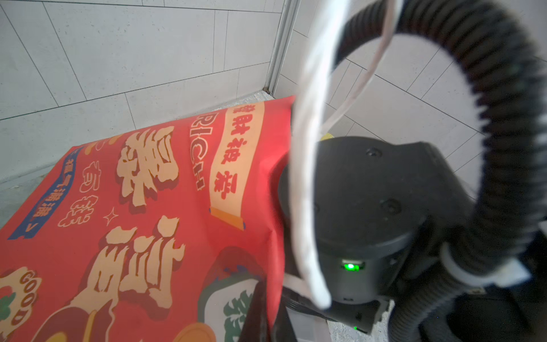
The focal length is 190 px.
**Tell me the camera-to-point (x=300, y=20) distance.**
0.577 m

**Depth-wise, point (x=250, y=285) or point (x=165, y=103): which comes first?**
point (x=250, y=285)

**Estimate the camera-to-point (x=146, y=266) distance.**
0.120 m

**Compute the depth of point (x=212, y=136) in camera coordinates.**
0.116 m

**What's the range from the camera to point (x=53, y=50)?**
0.270 m

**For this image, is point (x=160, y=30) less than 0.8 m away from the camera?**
yes

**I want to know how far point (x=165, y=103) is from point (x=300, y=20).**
0.459 m

